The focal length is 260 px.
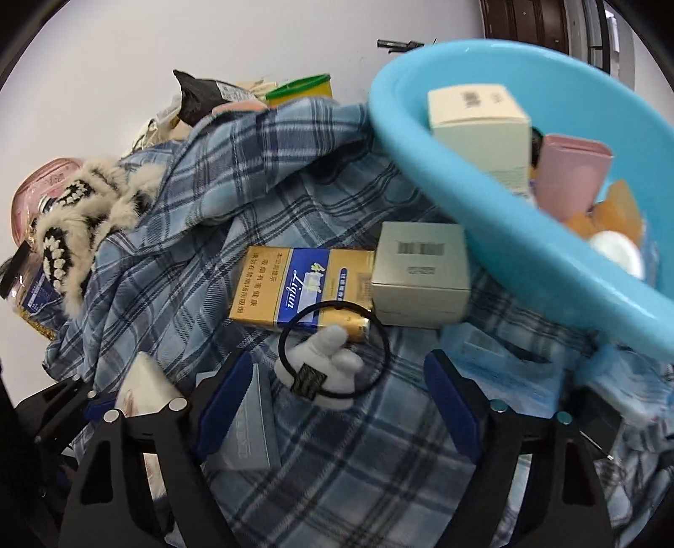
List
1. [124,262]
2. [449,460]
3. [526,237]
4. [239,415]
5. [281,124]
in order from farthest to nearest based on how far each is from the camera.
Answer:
[124,262] > [281,124] > [239,415] > [449,460] > [526,237]

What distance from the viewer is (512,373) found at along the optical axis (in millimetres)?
100

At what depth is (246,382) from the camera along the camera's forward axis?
0.10m

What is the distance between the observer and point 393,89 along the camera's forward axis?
116mm

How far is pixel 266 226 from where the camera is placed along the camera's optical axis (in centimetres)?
19.1

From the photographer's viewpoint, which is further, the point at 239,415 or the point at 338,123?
the point at 338,123

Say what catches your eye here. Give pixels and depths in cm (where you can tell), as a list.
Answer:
- hair tie (333, 350)
- blue basin (485, 219): 6.3 cm

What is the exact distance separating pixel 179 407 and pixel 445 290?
12.1 cm

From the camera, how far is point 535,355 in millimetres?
118

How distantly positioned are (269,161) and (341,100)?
957 mm

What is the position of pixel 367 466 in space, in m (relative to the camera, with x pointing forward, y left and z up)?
(0.111, -0.017, -0.097)

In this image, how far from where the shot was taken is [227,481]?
0.11 m

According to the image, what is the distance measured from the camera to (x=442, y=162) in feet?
0.24

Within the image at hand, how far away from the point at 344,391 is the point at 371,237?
116mm

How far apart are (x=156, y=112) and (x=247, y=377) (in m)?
0.64

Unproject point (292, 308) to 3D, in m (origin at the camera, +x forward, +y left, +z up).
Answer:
(0.146, 0.025, -0.015)

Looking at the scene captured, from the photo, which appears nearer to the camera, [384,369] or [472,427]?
[472,427]

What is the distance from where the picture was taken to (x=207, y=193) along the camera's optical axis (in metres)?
0.15
